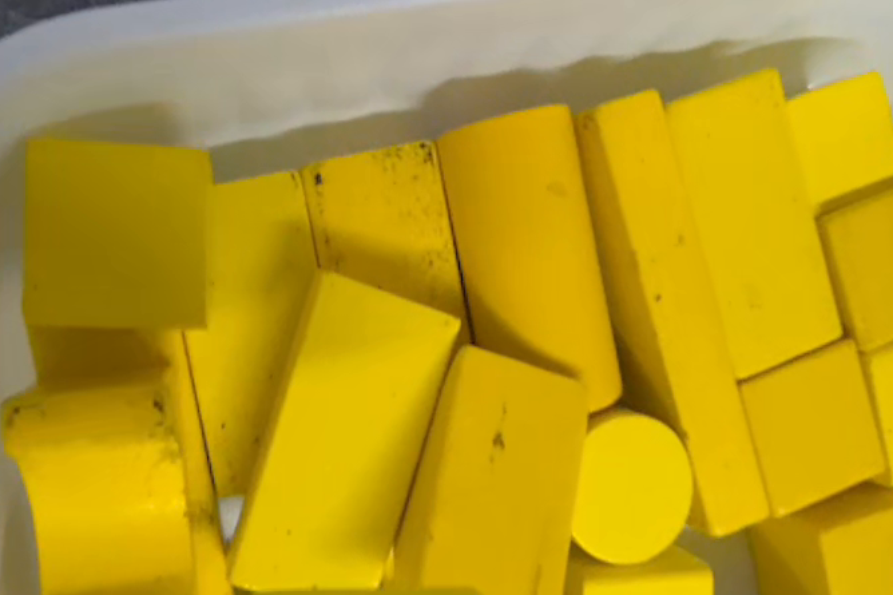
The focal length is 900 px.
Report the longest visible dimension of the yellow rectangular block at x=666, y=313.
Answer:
Roughly 3.5 inches
